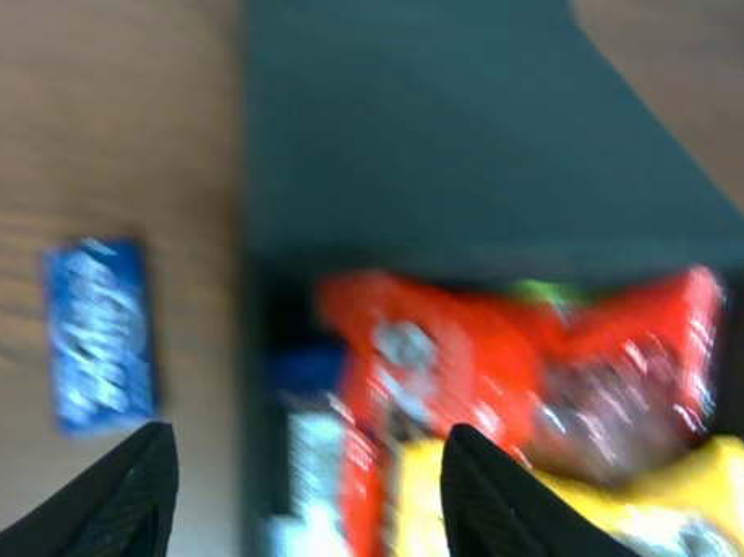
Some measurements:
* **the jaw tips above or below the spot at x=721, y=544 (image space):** above
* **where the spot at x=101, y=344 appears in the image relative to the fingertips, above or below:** above
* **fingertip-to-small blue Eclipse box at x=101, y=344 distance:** 14.2 cm
